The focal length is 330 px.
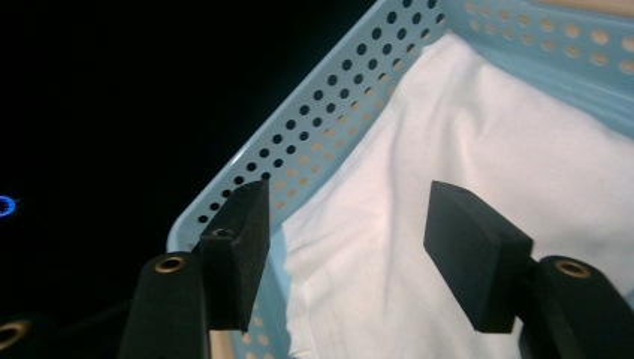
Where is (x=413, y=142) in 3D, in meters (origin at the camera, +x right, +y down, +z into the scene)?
(0.064, -0.024, 0.216)

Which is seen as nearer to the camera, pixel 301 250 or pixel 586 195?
pixel 586 195

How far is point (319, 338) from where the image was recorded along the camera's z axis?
0.693ft

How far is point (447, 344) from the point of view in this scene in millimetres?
164

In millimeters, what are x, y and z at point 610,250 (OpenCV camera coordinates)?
(130, 31, 143)

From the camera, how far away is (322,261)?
238 millimetres

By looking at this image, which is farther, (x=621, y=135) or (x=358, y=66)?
(x=358, y=66)

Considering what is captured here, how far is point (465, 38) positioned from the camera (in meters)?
0.255

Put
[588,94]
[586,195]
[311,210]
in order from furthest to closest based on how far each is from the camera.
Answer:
1. [311,210]
2. [588,94]
3. [586,195]

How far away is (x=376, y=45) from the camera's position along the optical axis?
24.1 centimetres

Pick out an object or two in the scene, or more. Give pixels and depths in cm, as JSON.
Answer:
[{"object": "cloth", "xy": [479, 141], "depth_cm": 19.4}, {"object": "basket wall", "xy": [329, 112], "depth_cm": 25.7}]

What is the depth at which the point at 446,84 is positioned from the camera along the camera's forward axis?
0.731 feet

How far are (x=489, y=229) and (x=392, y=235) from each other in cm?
13.5

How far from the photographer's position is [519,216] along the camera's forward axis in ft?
0.559

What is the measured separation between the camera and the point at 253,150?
0.818 feet

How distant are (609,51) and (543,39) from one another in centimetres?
3.7

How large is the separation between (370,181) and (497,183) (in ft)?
0.278

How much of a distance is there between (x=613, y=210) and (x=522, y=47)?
125 millimetres
